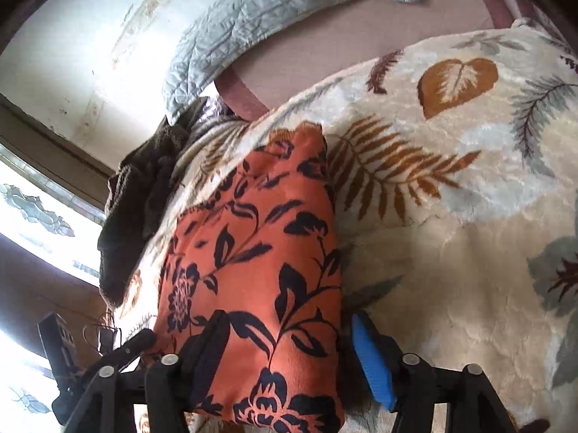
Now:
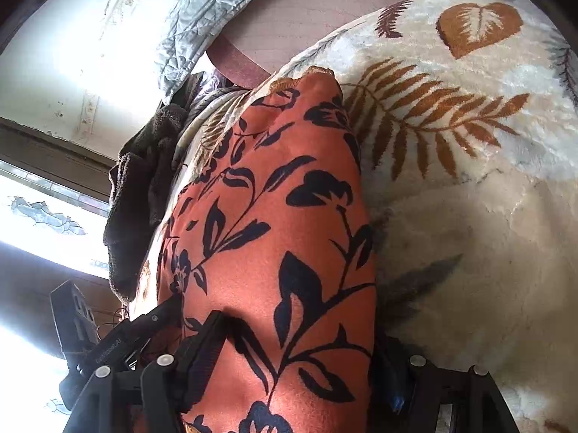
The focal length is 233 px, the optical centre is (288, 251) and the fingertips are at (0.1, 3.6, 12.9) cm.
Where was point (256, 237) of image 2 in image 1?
[261, 253]
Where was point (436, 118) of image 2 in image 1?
[398, 173]
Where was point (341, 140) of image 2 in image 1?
[323, 189]
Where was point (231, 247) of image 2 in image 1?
[240, 260]
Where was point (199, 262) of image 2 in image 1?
[209, 271]
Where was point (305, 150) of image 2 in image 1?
[296, 195]
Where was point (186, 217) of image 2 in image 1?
[192, 237]
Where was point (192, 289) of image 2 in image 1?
[202, 293]
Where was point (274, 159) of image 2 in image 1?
[273, 199]
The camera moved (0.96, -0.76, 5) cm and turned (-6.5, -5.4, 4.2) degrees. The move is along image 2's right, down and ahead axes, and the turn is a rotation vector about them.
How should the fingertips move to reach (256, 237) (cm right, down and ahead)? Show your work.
In image 1: (261, 253)
Lens distortion: small
With the camera's turn undone = (261, 253) rotated by (6.5, 5.4, -4.2) degrees = (282, 228)
Disparity in x = 282 - 256 = 26 px
Pixels from centre = 282 - 288 = -6 px
Depth = (focal length × move right - pixels from centre × move ahead) / disparity = (233 × 0.96 - (-6) × 5) / 26 = (223.68 - (-30)) / 26 = 253.68 / 26 = 9.8 cm
Right of the camera = (x - centre x) × depth / focal length = (256 - 288) × 9.8 / 233 = -1.3 cm
Down from the camera = (y - centre y) × depth / focal length = (237 - 251) × 9.8 / 233 = -0.6 cm
From the fingertips = (right, down, depth) - fingertips = (-1.3, -0.6, 9.8) - (0.1, 3.6, 12.9) = (-1.4, -4.2, -3.1) cm
If I closed now, would that point be between the fingertips? no
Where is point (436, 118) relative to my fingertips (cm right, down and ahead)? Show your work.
In image 1: (398, 173)
Lens distortion: too large to triangulate
Depth by eye ≈ 11.3 cm
Right of the camera ≈ 9.9 cm
Down from the camera ≈ -8.9 cm
From the fingertips = (right, down, depth) - fingertips = (9.9, -8.9, 11.3) - (0.1, 3.6, 12.9) = (9.8, -12.5, -1.6) cm
If I closed now, would that point be between the fingertips? no
